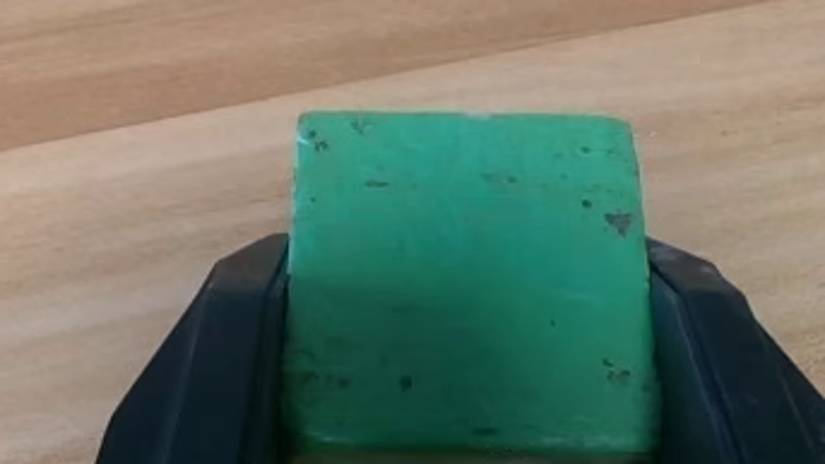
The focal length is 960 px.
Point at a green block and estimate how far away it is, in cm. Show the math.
Pixel: (470, 289)
Edge pixels: (287, 308), (650, 308)
Span in the image = 650 - 287 = 363 px
Physical span ≈ 3.8 cm
Depth = focal length × physical span / span in the image = 960 × 3.8 / 363 = 10.0 cm
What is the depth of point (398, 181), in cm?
10.6
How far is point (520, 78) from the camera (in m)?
0.172
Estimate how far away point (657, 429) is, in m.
0.096
